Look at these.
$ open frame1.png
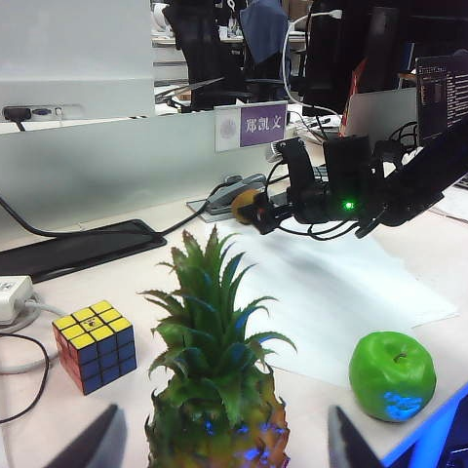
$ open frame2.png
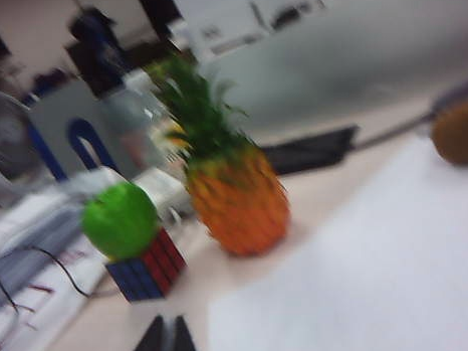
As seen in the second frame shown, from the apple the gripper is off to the right.
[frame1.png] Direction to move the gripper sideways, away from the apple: left.
